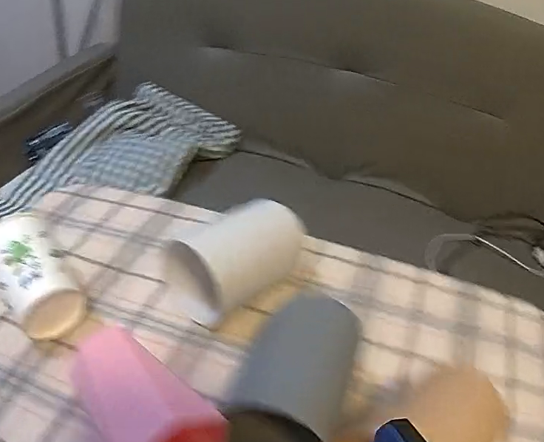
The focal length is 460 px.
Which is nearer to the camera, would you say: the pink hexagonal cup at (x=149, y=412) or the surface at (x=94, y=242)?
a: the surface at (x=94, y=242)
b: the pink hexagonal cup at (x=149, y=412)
b
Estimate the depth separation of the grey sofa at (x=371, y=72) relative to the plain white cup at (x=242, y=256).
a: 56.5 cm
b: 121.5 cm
a
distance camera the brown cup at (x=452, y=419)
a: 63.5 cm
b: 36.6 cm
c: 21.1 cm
c
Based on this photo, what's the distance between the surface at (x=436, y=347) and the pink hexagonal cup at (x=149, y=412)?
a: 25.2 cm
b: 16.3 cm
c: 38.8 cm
a
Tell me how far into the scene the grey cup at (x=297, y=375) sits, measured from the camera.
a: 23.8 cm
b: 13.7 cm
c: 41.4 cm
a
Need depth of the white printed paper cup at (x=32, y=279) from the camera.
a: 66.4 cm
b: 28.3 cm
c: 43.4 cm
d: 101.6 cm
b
